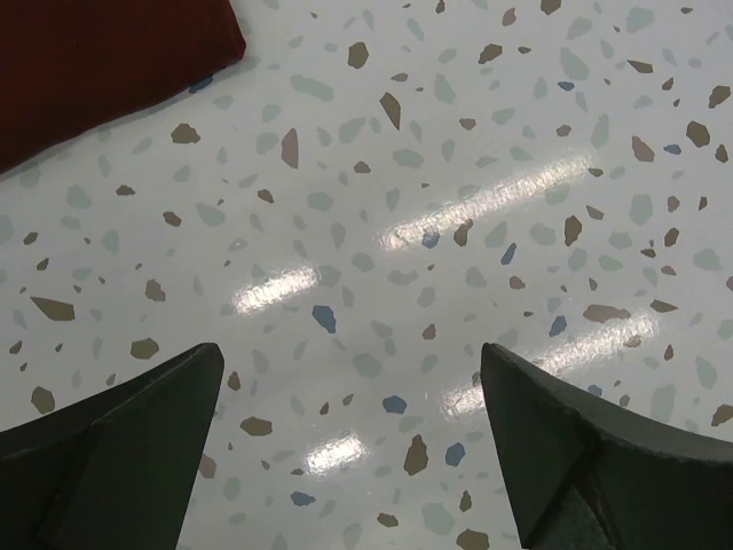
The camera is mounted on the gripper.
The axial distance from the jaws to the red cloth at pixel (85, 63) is 0.21 m.
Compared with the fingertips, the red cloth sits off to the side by 0.18 m to the left.
